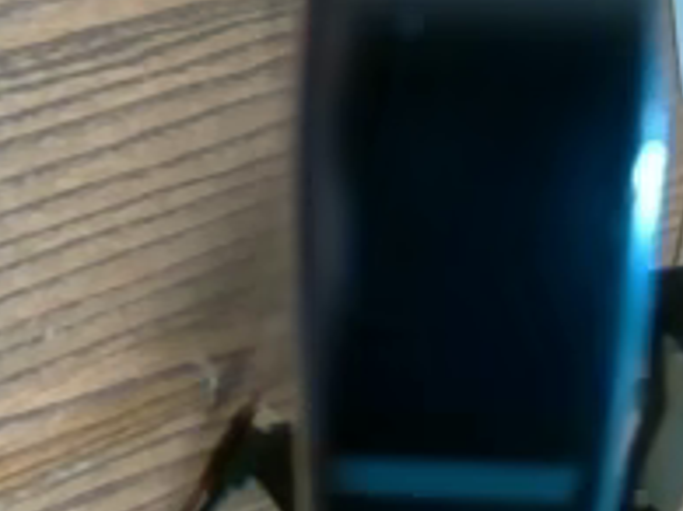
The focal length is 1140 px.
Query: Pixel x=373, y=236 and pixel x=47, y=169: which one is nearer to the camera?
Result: pixel x=373, y=236
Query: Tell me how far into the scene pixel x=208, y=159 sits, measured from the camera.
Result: 32.8 centimetres
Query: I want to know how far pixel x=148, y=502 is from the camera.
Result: 34.5 centimetres
